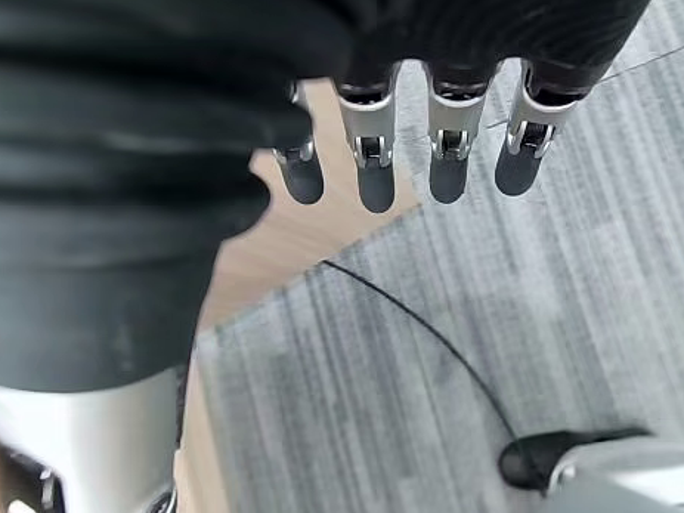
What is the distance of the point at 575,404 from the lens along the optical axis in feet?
1.81

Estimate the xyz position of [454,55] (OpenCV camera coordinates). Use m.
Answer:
(0.021, -0.036, 0.089)

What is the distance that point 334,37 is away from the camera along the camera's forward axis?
6.7 centimetres

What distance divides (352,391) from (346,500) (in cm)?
15.1

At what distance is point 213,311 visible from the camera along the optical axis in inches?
24.99

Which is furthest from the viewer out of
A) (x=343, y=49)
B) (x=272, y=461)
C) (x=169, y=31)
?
(x=272, y=461)

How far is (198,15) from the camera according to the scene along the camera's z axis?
0.168 feet

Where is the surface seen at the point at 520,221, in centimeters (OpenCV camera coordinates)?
(23.2, -4.4, 60.4)

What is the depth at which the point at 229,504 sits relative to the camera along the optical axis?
0.67m

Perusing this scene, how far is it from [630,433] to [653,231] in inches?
9.65

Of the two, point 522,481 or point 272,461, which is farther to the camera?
point 272,461

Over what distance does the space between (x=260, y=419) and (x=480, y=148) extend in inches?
19.39

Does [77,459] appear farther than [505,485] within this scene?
No

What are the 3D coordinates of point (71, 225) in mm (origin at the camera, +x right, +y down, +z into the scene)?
(-31, -3, 54)

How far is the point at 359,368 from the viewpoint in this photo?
0.64m

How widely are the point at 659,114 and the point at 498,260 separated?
0.26 metres

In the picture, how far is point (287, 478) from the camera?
648 mm

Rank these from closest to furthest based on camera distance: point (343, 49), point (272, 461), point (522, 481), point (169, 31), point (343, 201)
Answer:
1. point (169, 31)
2. point (343, 49)
3. point (343, 201)
4. point (522, 481)
5. point (272, 461)

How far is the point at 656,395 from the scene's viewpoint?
530 millimetres

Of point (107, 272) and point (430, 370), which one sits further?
point (430, 370)

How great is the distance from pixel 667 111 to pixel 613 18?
617 mm

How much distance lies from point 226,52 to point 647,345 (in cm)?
62.9

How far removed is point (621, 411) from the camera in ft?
1.76
